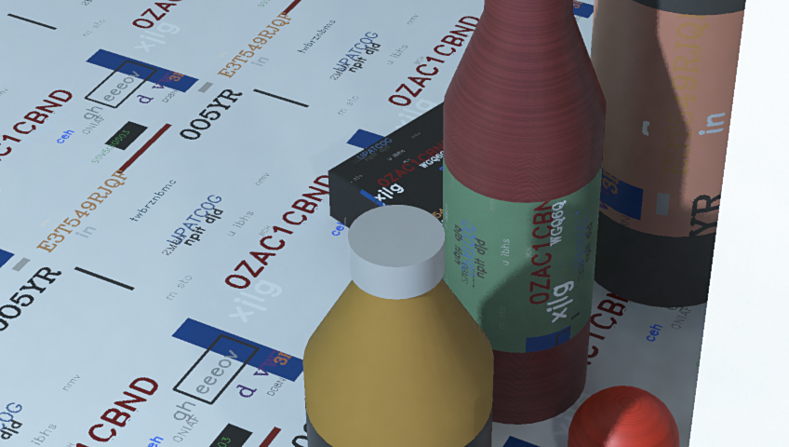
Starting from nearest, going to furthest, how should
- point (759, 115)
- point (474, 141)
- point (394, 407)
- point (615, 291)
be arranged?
point (759, 115) → point (394, 407) → point (474, 141) → point (615, 291)

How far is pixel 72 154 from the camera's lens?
34.99 inches

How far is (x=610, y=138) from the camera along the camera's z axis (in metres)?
0.759

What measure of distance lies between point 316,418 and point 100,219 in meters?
0.284

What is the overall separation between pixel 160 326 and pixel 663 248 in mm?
218

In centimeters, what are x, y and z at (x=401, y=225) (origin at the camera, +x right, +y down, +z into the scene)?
(0.2, 0.1, 57.2)

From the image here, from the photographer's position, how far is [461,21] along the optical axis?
0.974 meters

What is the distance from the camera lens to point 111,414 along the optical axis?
0.753 m

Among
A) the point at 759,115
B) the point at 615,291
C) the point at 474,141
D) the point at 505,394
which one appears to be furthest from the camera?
the point at 615,291

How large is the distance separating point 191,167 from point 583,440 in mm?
273

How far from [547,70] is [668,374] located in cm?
17.7

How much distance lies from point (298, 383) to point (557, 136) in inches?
6.91

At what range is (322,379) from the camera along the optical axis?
1.927ft

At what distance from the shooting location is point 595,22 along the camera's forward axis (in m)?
0.746

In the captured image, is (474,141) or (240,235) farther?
(240,235)

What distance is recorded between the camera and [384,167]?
2.730ft

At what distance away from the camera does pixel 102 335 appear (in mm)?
789

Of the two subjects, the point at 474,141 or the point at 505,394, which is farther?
the point at 505,394

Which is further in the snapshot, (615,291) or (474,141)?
(615,291)

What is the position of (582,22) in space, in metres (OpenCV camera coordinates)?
(0.099, -0.106, 0.971)

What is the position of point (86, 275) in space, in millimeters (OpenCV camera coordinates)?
(-137, 23, 820)

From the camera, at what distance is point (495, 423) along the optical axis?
29.38 inches

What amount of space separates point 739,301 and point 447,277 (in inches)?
9.60
